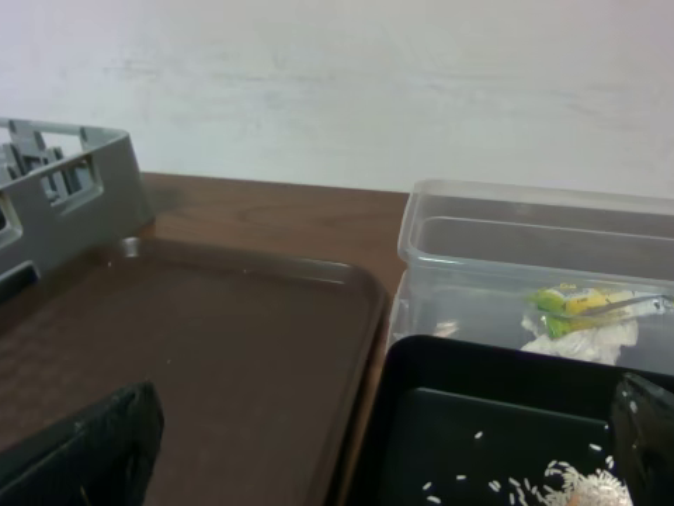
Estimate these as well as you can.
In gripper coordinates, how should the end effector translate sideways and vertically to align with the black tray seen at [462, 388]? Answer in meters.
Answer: In the tool frame, pointing the fingers straight at the black tray seen at [462, 388] calls for a shift of 0.059 m to the right and 0.146 m down.
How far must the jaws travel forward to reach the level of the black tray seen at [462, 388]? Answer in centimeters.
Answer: In the gripper's forward direction, the gap from the tips to the black tray seen at [462, 388] measures 17.6 cm.
